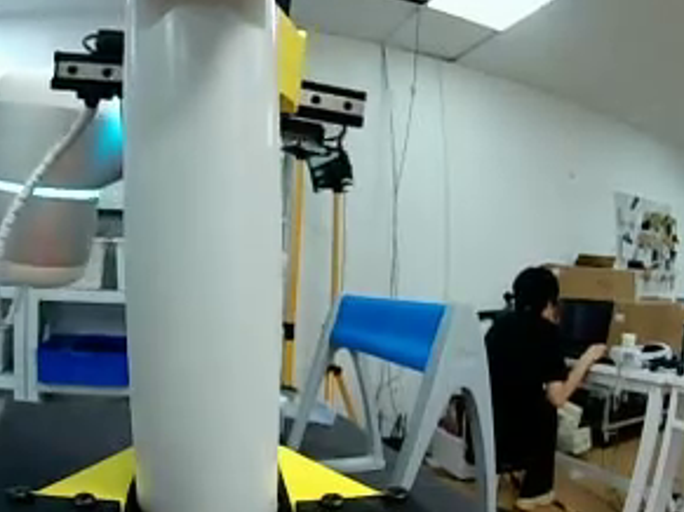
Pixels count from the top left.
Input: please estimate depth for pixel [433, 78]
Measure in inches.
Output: Approx. 130.9 in
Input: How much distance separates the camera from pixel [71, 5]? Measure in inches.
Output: Approx. 91.9 in
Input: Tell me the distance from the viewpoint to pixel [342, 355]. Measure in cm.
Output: Approx. 291.1 cm
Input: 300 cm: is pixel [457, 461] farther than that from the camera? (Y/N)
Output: N
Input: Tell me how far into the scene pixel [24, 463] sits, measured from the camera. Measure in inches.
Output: Approx. 22.0 in
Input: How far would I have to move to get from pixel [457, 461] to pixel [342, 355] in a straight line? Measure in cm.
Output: Approx. 92.9 cm
